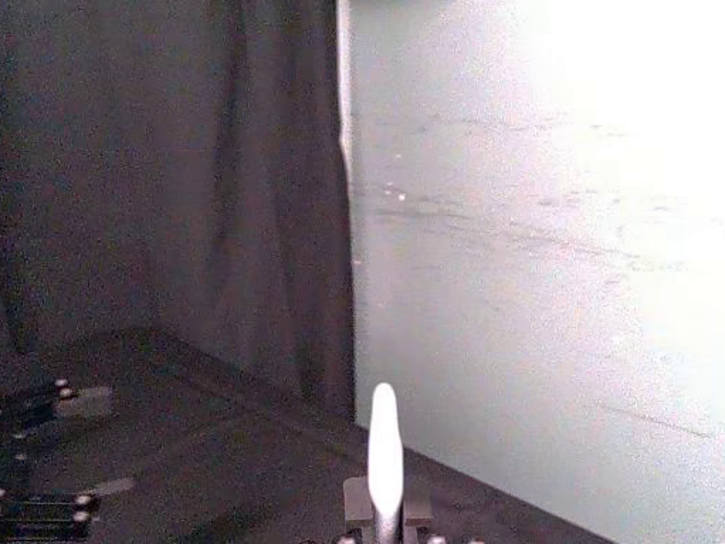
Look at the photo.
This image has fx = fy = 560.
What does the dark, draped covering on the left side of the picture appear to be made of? Dark fabric
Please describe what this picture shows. A slender, bright white object stands upright near the bottom of the picture, in front of a black surface, a dark curtain and a pale, scuffed wall, with dark mechanical parts visible at the lower left.
What's the camera depth reading for the surface at (x=168, y=290) (cm)? Leave out the unit. 83.2
What depth does the camera see the surface at (x=535, y=122) at (cm)? Leave out the unit. 68.3
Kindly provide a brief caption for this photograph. White object before a dark curtain and pale wall
Find the depth of the wall located at (x=660, y=156). (in cm) Leave out the unit. 60.4
